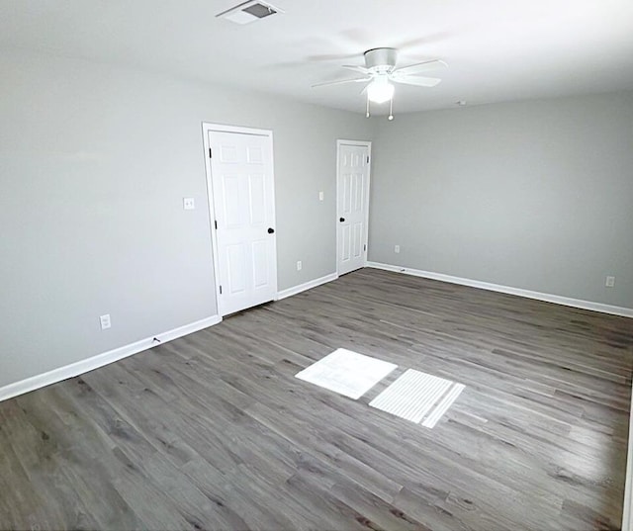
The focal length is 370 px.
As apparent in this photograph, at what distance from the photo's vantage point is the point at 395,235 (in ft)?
20.6

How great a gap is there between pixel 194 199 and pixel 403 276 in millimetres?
3592

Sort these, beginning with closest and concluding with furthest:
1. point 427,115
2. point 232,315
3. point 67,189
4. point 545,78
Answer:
point 67,189
point 545,78
point 232,315
point 427,115

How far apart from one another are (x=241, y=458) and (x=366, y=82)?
11.0 feet

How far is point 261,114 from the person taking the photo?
4.32m

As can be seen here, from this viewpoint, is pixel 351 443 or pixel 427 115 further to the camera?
pixel 427 115

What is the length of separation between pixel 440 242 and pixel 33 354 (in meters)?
5.17

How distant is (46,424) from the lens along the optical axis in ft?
8.43

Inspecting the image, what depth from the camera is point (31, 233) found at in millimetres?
2824

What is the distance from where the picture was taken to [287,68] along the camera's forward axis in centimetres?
313

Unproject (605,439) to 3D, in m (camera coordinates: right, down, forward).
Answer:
(1.87, 1.12, 2.39)

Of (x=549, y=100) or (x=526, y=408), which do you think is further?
(x=549, y=100)

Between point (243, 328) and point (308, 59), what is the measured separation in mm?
2712

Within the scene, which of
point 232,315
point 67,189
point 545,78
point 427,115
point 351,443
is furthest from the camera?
point 427,115

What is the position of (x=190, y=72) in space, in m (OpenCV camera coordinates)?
(-1.12, -1.71, 3.28)

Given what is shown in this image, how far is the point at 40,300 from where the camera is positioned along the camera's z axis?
2941 millimetres

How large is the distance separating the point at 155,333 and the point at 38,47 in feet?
8.24

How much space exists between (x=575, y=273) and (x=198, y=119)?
4.81 m

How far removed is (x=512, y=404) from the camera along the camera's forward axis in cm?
277

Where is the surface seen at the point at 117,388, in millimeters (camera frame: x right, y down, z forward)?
(-1616, 994, 3004)

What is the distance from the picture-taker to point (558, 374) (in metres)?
3.17

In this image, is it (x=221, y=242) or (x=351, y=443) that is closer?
(x=351, y=443)

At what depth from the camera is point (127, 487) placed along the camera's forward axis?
2055 millimetres
